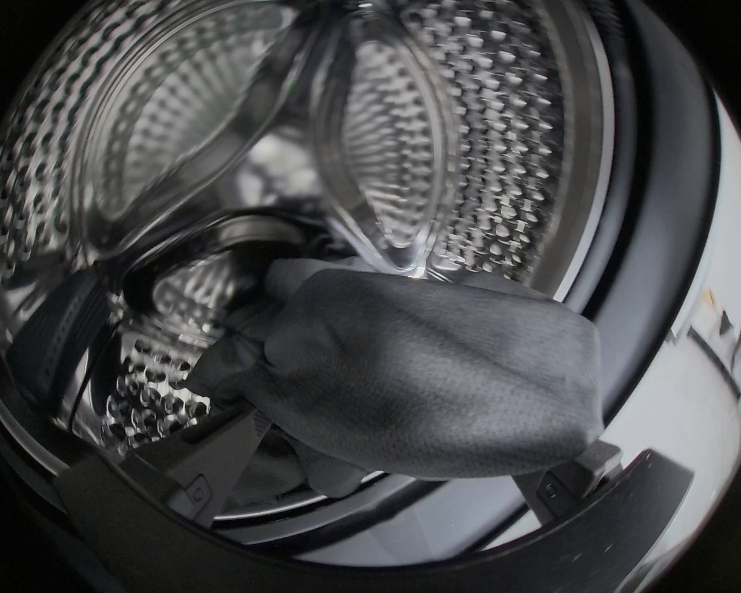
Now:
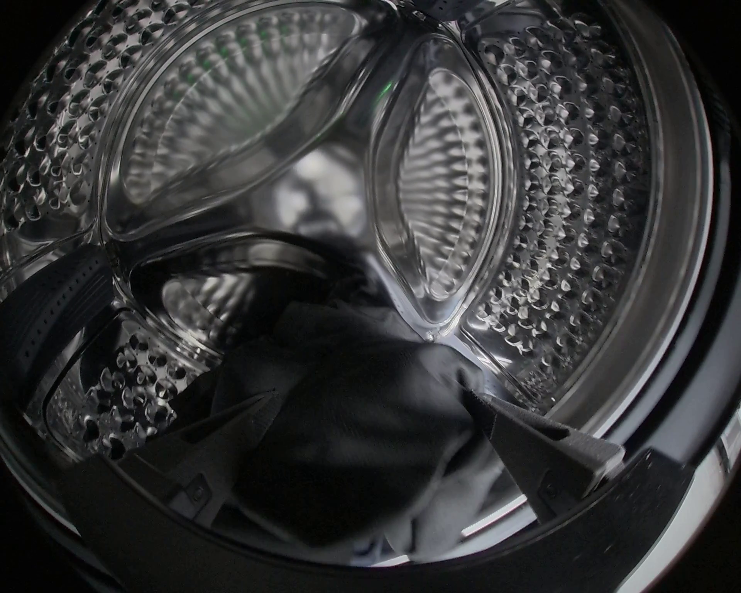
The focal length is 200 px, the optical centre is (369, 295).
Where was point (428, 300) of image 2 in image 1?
[393, 250]
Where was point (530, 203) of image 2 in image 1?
[471, 146]
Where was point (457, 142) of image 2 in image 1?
[396, 103]
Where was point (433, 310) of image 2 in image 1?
[399, 258]
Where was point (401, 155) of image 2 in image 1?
[343, 125]
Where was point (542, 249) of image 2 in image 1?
[486, 185]
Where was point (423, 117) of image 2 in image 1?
[360, 86]
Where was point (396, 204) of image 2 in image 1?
[344, 171]
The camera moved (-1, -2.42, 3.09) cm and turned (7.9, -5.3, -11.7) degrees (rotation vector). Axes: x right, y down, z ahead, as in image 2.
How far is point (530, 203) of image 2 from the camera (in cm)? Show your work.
Same point in image 1: (471, 146)
Lens distortion: too large to triangulate
Depth by eye ~ 20.3 cm
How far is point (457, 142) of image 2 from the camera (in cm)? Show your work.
Same point in image 1: (396, 103)
Lens distortion: too large to triangulate
Depth by eye ~ 20.1 cm
